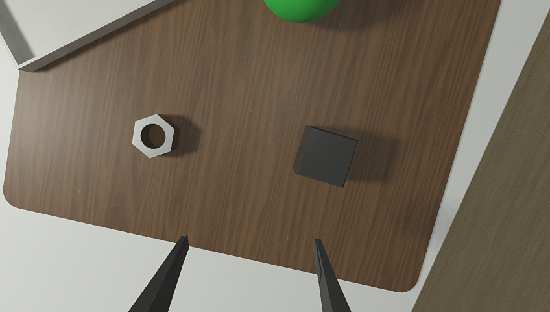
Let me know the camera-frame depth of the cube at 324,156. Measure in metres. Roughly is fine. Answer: ~0.24 metres
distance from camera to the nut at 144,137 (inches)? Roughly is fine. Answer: ~10 inches
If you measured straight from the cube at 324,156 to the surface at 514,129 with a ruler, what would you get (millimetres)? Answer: ~953 millimetres
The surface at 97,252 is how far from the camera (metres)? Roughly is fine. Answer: ~0.28 metres
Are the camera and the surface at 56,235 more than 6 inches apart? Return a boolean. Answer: True
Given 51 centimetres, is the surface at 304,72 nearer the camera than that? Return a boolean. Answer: True
